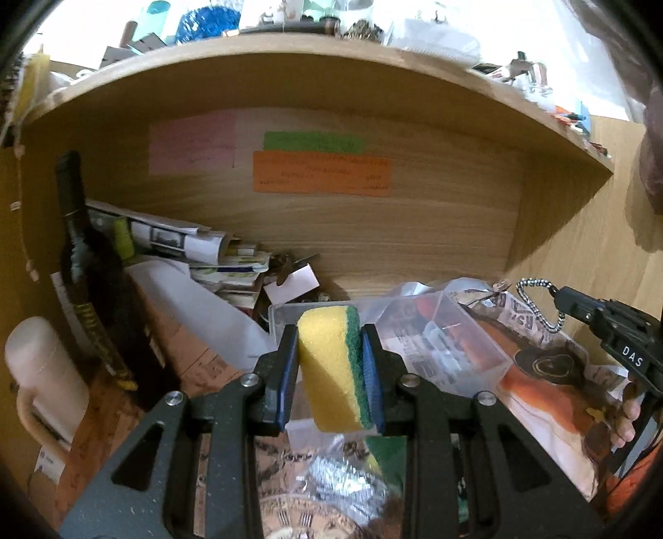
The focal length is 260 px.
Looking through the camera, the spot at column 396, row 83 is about 16.3 cm away.
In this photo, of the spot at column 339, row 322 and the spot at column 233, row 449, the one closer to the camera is the spot at column 233, row 449.
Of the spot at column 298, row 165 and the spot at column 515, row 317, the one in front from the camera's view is the spot at column 298, row 165.
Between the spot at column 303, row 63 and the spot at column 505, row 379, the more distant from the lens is the spot at column 505, row 379.
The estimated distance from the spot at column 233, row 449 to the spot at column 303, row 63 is 20.6 cm.
